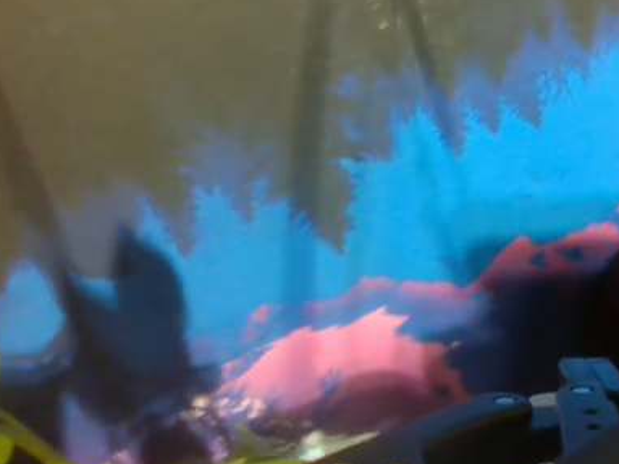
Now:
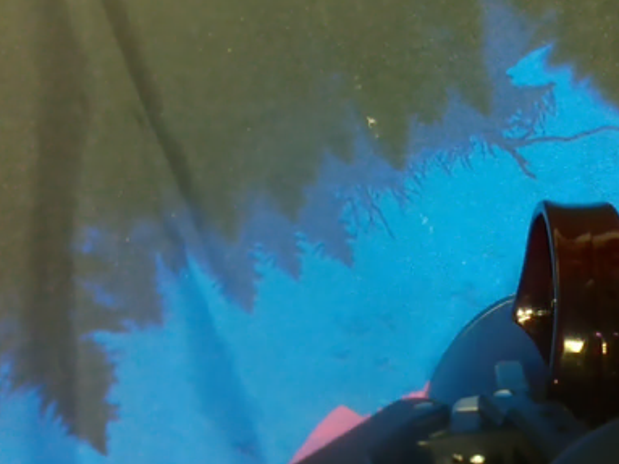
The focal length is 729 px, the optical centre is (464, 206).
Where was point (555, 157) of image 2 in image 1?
out of view
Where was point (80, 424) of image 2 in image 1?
[323, 230]
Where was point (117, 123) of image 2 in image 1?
out of view
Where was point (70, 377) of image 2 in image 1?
[317, 193]
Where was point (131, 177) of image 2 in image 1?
[376, 37]
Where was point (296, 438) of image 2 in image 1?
[487, 256]
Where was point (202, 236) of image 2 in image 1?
[428, 91]
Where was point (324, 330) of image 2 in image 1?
[515, 175]
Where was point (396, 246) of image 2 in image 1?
[578, 113]
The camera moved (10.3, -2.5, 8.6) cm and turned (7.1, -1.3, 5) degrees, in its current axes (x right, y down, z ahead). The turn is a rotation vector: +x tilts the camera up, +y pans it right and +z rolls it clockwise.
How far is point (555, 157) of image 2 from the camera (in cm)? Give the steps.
Same point in image 1: out of view, so can't triangulate
Depth by eye ≈ 33.5 cm
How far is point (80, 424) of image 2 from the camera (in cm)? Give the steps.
Same point in image 1: (323, 230)
Lens distortion: small
Corrected for the turn = (323, 230) rotated by (-7.1, 1.3, -5) degrees = (345, 333)
Parallax in x = 345 - 80 = 265 px
Pixels from centre = 345 - 464 = -119 px
Depth = (focal length * move right - pixels from centre * move ahead) / parallax = (729 * 10.3 - (-119) * 8.6) / 265 = (7508.7 - (-1023.4)) / 265 = 8532.1 / 265 = 32.2 cm
